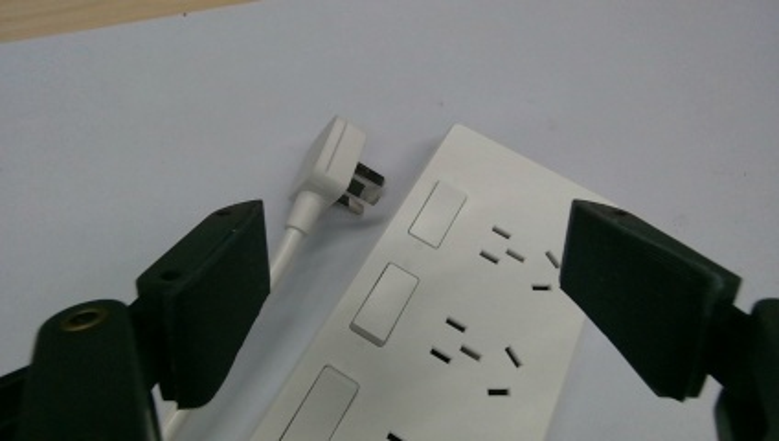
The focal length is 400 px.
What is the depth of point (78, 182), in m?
0.184
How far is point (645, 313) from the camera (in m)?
0.075
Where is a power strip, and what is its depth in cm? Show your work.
Position in the image: (434, 362)
Edges: (358, 273), (555, 401)
Apparent span = √((555 − 358)² + (401 − 273)²) = 235 px
Real span ≈ 8.4 cm
Depth = focal length × real span ÷ apparent span = 400 × 8.4 ÷ 235 = 14.3 cm
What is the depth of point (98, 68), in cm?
21.2
